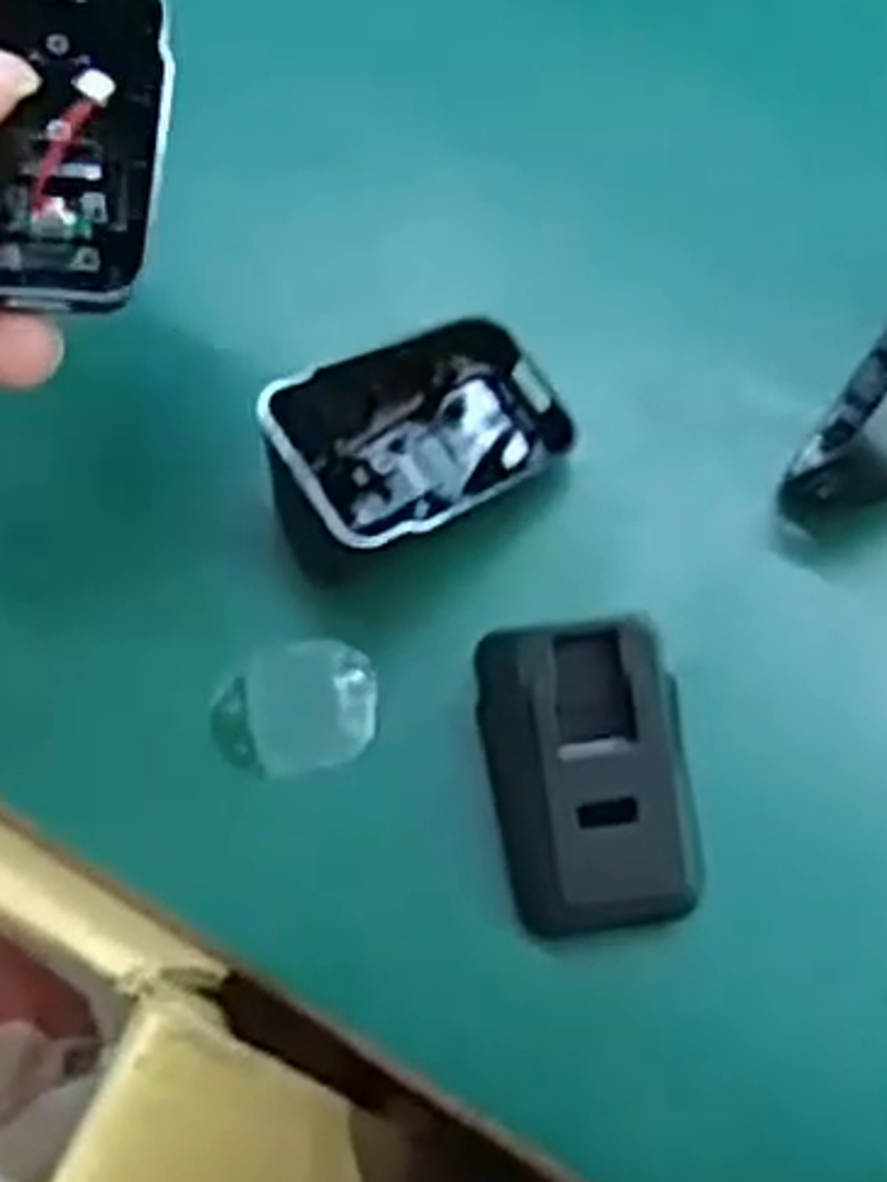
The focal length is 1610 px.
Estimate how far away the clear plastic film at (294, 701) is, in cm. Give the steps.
Opposite edges: (210, 710), (378, 710)
True size ~ 3.8 cm
Size in the image = 378 - 210 = 168 px
Distance from the camera = focal length * true size / size in the image = 1610 * 3.8 / 168 = 36.4 cm
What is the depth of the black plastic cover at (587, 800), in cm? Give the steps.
Opposite edges: (564, 624), (611, 934)
True size ~ 6.7 cm
Size in the image = sqrt((611 - 564)**2 + (934 - 624)**2) = 314 px
Distance from the camera = focal length * true size / size in the image = 1610 * 6.7 / 314 = 34.4 cm
